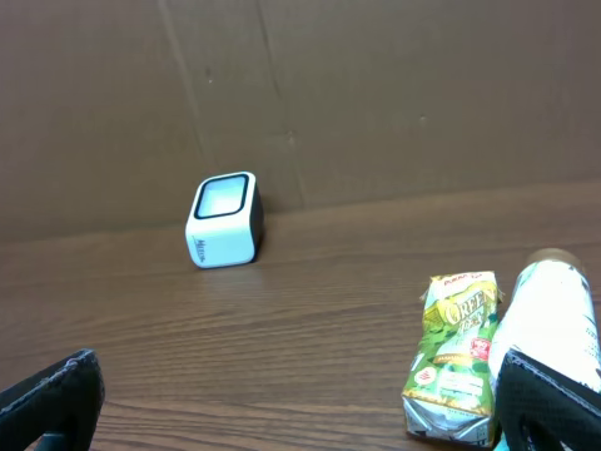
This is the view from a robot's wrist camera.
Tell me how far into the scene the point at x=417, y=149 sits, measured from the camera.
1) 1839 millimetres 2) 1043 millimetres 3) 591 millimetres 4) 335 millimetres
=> 3)
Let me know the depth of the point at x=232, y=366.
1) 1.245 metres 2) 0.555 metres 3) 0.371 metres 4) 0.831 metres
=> 3)
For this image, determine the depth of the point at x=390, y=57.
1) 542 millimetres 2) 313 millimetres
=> 1)
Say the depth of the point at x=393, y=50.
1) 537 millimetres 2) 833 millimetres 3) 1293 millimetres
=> 1)
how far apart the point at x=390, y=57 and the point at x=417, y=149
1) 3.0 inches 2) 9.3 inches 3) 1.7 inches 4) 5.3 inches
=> 4)
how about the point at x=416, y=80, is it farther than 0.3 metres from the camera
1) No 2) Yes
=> 2)
